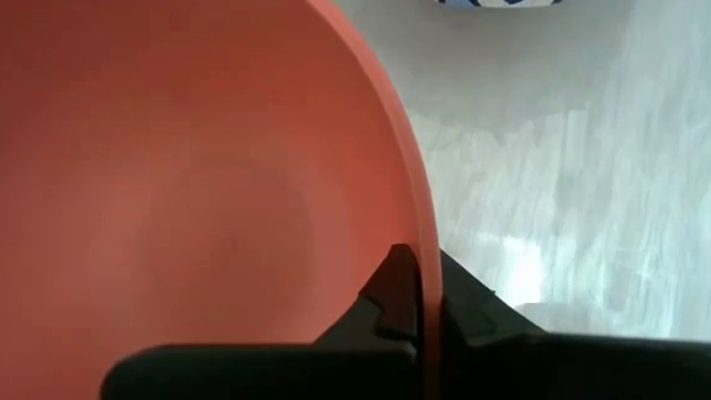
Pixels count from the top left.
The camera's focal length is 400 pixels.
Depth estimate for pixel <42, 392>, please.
0.135 m
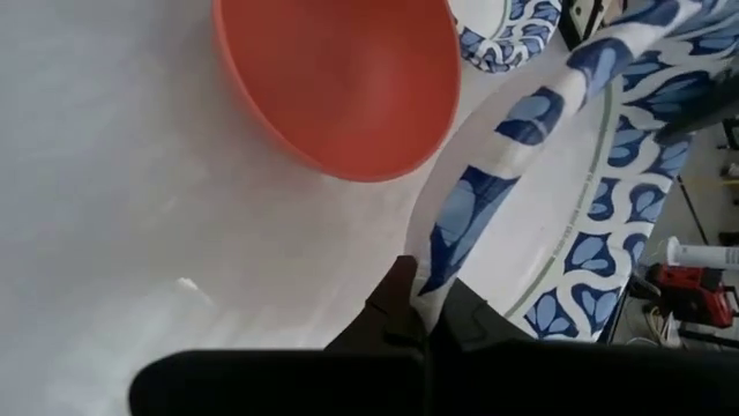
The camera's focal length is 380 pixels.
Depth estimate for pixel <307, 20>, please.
0.257 m
